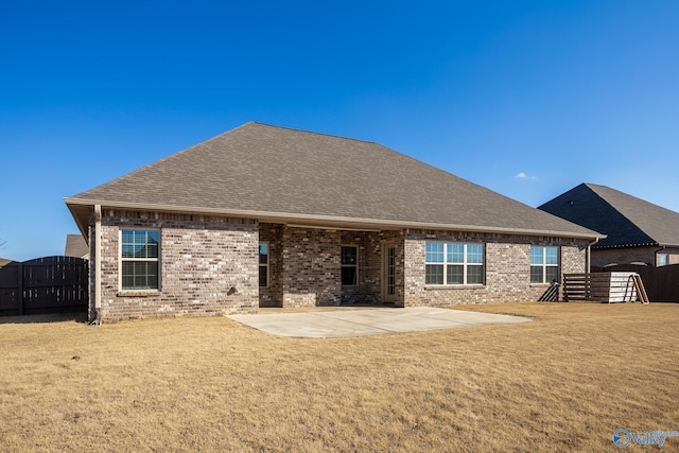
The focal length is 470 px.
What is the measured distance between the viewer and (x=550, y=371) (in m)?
6.28

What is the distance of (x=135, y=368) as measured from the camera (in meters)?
6.46

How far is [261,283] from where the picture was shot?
50.9ft

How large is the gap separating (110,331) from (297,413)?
6.90m

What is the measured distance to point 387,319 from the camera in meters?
12.0

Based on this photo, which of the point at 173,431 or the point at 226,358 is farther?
the point at 226,358

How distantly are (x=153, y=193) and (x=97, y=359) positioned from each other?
228 inches

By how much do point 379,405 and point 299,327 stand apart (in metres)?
5.74

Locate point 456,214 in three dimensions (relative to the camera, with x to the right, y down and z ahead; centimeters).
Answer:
(424, -42, 1683)

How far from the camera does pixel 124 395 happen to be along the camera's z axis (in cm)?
525

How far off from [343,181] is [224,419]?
12944mm

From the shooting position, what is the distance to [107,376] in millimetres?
6086

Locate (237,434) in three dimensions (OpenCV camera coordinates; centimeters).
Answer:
(-91, 185, 414)

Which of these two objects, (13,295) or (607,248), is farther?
(607,248)

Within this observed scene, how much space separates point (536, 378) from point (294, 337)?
455 cm

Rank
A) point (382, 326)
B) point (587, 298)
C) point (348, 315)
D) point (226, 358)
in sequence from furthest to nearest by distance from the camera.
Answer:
point (587, 298) → point (348, 315) → point (382, 326) → point (226, 358)

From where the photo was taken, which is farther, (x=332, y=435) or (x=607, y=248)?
(x=607, y=248)

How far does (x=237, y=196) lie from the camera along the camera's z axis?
43.5ft

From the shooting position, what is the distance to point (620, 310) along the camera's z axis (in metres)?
15.2

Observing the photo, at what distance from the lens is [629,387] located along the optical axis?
5.57m

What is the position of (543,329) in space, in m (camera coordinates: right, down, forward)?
(4.48, 2.26, 10.22)

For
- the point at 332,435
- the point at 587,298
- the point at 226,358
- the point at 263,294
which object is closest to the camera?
the point at 332,435

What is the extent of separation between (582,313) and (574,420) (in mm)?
10656
